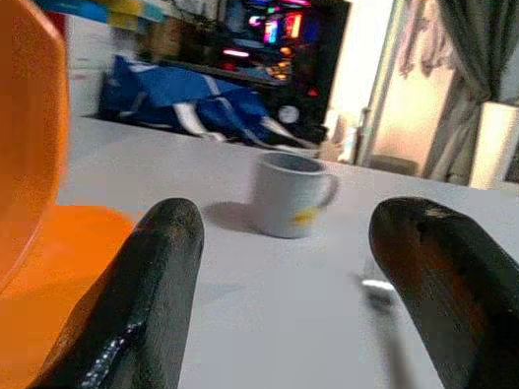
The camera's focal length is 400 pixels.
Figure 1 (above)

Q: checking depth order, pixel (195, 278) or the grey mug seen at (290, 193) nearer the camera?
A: pixel (195, 278)
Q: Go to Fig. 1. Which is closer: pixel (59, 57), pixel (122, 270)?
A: pixel (122, 270)
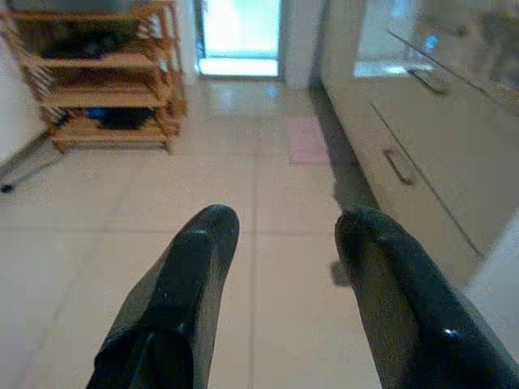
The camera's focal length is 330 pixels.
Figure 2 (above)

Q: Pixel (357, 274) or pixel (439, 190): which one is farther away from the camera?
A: pixel (439, 190)
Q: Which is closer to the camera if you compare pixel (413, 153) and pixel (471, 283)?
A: pixel (471, 283)
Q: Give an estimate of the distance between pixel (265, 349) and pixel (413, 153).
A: roughly 25.3 inches
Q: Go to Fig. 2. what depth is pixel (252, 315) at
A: roughly 35.3 inches
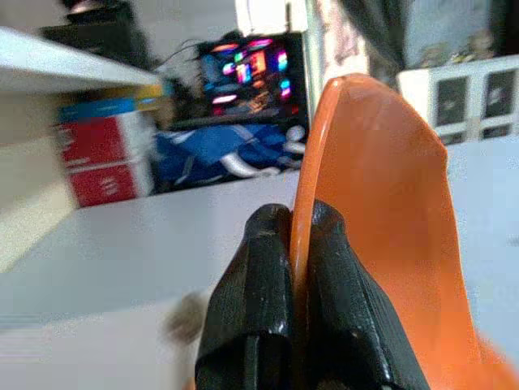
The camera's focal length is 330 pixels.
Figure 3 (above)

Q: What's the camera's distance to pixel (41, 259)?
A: roughly 21.1 inches
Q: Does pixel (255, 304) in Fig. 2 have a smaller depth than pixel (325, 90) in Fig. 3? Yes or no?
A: no
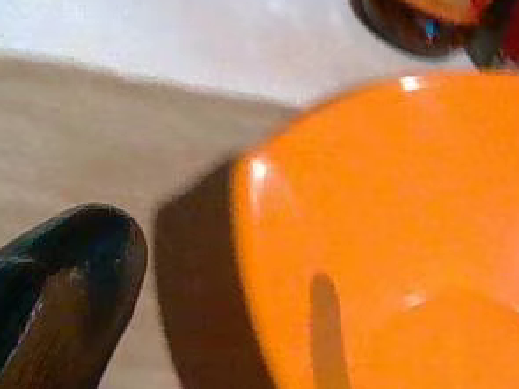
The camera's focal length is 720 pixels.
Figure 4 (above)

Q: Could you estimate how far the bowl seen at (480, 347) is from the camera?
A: roughly 9.0 inches
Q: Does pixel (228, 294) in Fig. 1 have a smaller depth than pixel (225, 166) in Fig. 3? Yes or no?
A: yes
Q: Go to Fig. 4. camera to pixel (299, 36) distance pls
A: roughly 13.1 inches
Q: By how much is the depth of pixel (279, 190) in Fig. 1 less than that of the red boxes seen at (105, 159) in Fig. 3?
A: 14.1 inches
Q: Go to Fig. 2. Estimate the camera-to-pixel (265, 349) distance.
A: roughly 32.7 inches
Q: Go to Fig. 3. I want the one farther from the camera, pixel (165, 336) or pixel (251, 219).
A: pixel (165, 336)
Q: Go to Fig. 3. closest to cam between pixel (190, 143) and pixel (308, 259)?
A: pixel (308, 259)
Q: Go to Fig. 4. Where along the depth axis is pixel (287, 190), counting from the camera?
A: roughly 7.5 inches
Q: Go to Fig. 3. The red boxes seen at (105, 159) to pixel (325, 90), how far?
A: roughly 30.8 inches
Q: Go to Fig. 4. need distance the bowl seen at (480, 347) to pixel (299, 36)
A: roughly 6.6 inches
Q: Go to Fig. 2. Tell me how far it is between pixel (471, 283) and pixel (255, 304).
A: roughly 20.7 inches
